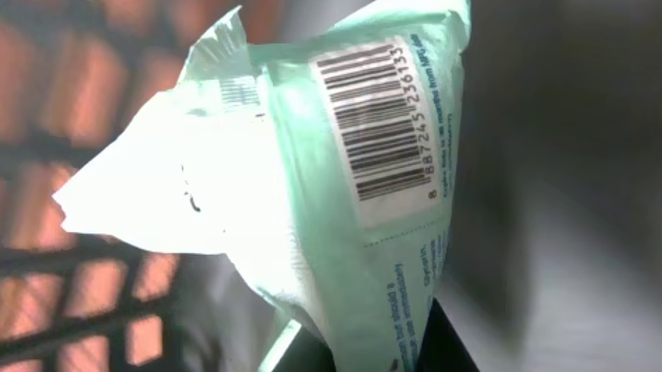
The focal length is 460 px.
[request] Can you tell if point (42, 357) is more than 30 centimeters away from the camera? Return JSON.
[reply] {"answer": false}
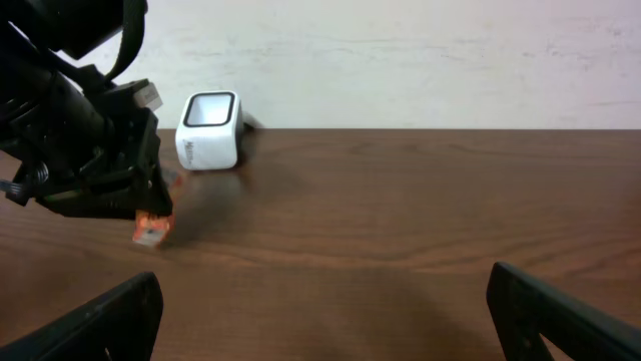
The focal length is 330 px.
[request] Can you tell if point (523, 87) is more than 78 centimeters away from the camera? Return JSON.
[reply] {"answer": false}
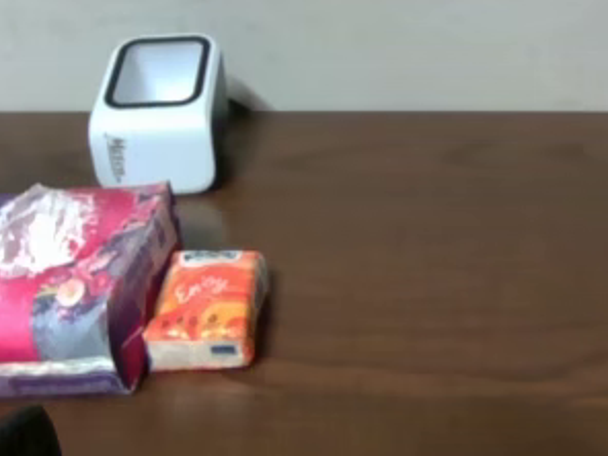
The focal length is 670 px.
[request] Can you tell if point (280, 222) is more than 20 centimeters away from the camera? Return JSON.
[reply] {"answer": true}
